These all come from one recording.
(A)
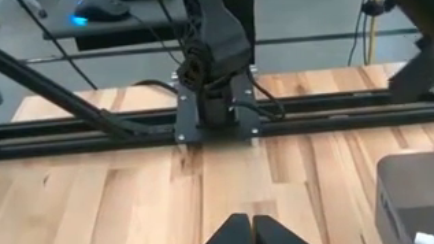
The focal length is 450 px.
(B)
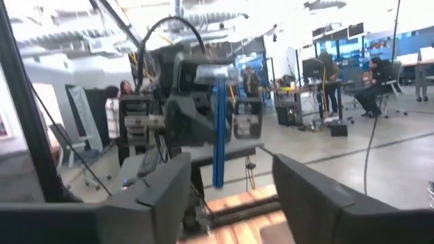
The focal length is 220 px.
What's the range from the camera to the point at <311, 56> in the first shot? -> 102.7 in
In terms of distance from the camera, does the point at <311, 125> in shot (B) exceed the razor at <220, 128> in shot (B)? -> yep
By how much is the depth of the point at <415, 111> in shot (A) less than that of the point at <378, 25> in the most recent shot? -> 164.2 in
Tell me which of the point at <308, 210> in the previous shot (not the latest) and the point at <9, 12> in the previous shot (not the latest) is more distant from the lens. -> the point at <9, 12> in the previous shot (not the latest)
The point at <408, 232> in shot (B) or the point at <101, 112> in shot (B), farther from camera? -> the point at <101, 112> in shot (B)
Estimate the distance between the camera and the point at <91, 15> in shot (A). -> 36.0 in
